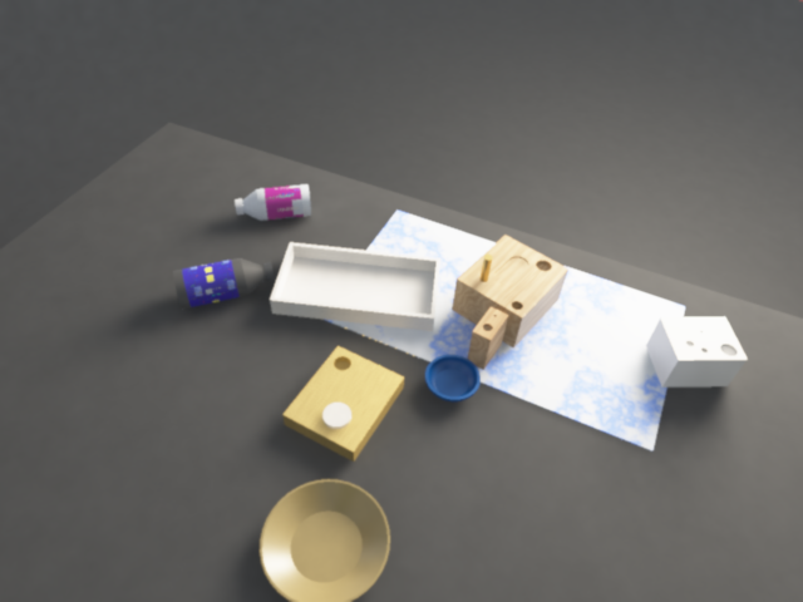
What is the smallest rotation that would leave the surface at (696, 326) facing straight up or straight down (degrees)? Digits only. 0
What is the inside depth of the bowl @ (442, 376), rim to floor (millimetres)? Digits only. 18
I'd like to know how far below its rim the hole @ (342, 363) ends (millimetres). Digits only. 13
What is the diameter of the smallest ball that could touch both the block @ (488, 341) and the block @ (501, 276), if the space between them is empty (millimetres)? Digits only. 9
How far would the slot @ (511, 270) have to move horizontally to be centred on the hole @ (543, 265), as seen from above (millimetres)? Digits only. 59
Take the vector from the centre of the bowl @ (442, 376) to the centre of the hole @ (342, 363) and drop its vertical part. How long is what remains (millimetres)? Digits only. 172
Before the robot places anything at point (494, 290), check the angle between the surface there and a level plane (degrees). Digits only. 2
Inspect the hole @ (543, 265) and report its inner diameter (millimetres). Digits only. 27
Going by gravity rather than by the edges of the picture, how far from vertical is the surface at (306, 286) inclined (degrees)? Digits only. 90
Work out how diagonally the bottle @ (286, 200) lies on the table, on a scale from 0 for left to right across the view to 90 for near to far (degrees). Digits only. 12
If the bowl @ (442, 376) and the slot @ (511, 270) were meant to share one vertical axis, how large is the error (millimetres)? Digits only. 208
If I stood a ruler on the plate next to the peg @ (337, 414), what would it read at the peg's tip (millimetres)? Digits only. 7
